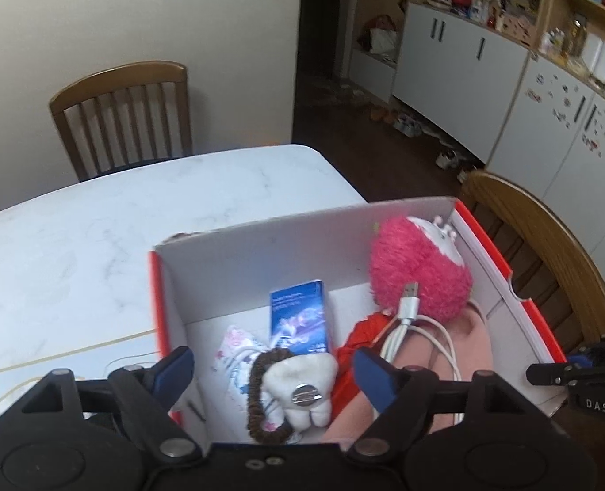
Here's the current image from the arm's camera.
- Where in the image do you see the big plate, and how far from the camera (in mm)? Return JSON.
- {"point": null, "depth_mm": null}
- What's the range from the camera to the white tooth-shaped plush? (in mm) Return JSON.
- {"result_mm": 209}
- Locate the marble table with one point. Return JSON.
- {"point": [106, 222]}
